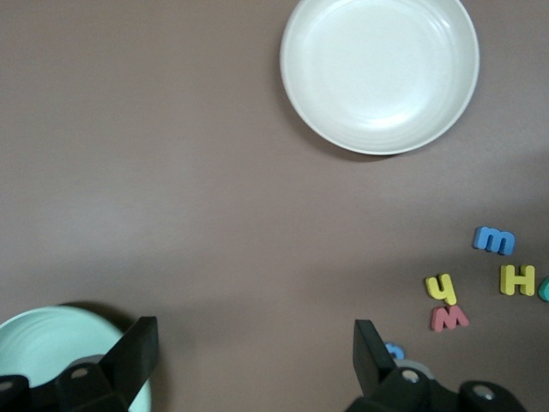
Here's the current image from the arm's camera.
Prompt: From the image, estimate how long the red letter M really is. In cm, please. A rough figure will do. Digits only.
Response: 4

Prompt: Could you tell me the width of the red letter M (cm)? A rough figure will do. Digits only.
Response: 2

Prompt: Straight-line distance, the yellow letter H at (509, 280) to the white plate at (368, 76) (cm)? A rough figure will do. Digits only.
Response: 26

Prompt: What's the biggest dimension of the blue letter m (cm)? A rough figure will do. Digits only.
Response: 4

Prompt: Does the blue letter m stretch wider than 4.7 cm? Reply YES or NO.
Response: NO

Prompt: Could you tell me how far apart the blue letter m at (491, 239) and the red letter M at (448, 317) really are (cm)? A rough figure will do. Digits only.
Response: 9

